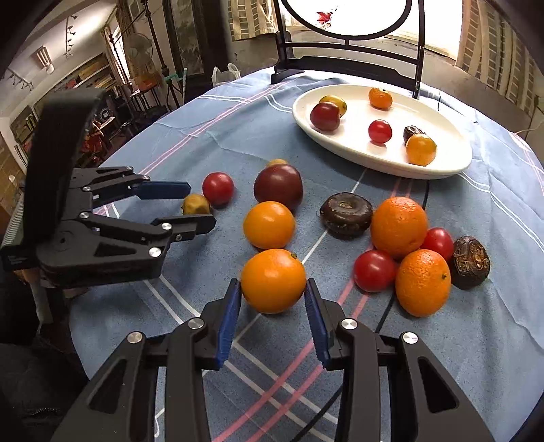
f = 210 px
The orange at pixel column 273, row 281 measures 37mm across.
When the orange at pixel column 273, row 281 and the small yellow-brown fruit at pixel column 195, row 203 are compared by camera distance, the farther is the small yellow-brown fruit.
